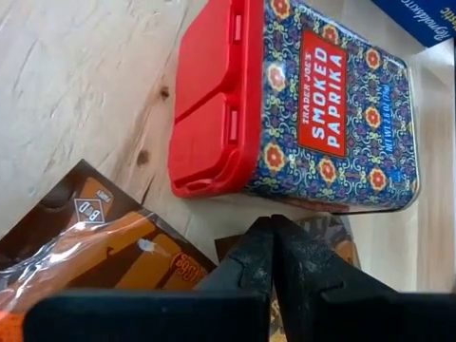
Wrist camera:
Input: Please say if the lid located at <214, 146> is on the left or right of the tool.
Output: left
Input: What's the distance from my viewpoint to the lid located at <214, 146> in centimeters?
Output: 8.5 cm
